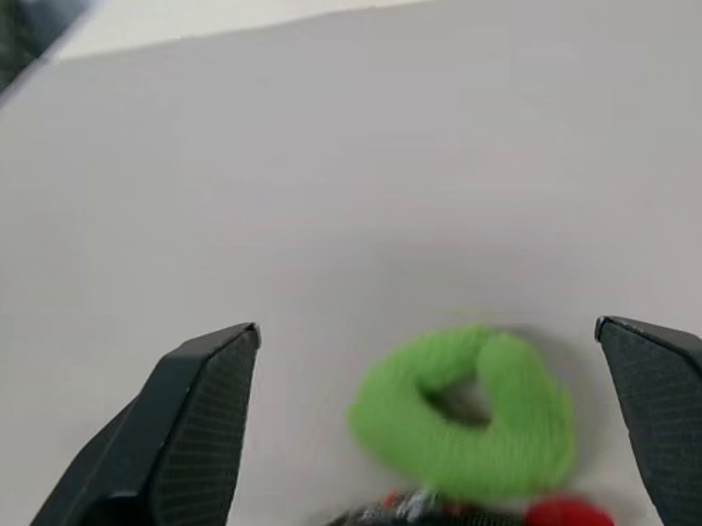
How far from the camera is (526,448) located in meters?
0.162

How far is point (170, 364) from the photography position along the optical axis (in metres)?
0.078

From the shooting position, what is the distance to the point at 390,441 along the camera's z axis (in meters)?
0.179

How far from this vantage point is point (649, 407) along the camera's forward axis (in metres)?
0.085

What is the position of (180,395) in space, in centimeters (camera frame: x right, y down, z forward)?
(-2.2, 1.7, 7.1)

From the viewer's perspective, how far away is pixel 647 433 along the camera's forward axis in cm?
8.6

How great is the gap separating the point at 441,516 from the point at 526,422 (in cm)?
3.8

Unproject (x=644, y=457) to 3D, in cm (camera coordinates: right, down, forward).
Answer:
(4.8, 3.1, 8.7)

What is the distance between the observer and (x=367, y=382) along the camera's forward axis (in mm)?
196

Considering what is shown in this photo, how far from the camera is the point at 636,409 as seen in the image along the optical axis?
0.296ft

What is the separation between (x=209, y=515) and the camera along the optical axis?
0.247 ft

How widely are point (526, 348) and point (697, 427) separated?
109mm

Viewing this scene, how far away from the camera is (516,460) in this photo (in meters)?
0.161

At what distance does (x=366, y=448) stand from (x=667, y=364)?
13.1cm

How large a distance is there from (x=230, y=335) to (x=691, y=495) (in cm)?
7.3

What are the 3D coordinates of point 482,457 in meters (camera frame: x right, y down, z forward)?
(0.040, 0.059, 0.165)
